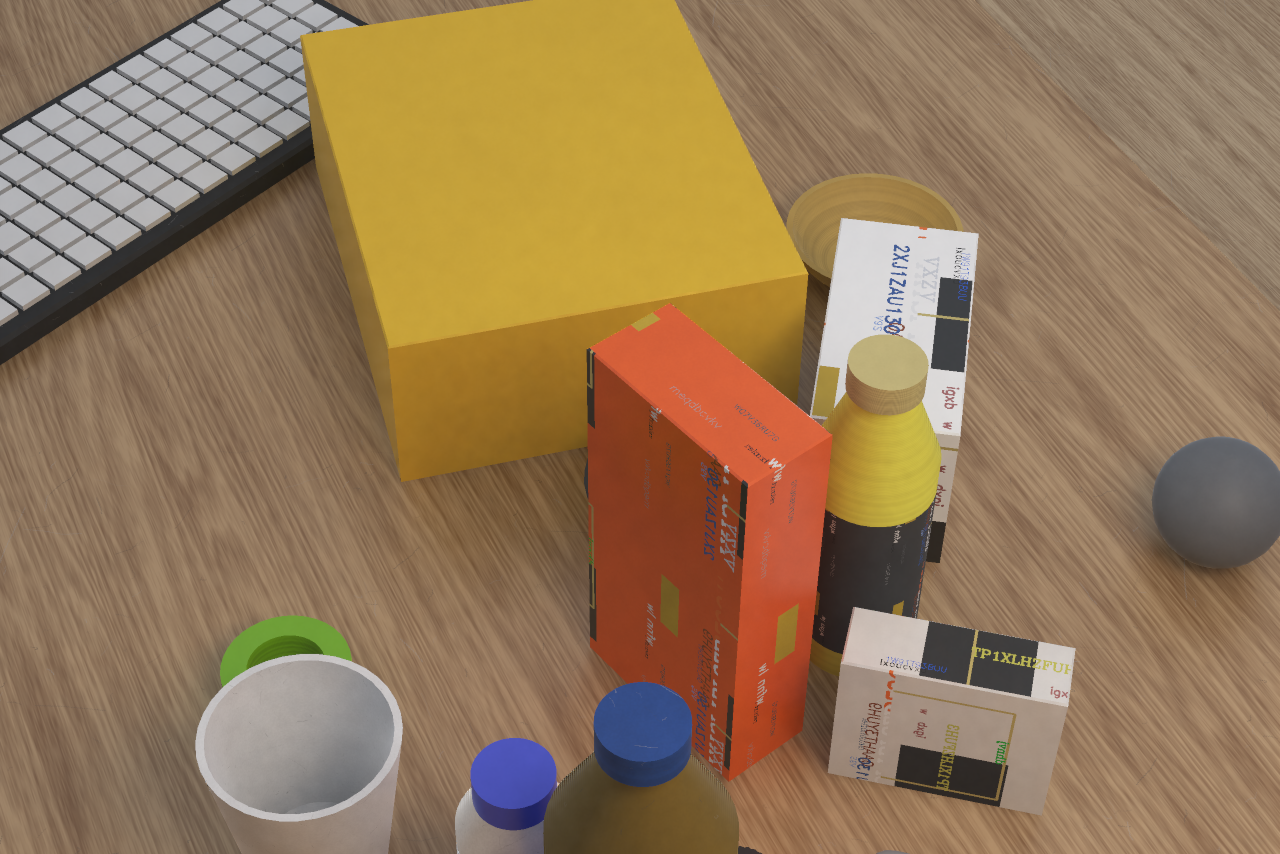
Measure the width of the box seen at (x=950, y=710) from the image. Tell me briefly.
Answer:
8.5 cm, roughly.
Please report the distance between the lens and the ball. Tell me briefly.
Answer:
Around 92.1 cm.
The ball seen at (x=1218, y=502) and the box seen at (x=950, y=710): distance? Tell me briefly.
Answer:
It's about 16.8 cm.
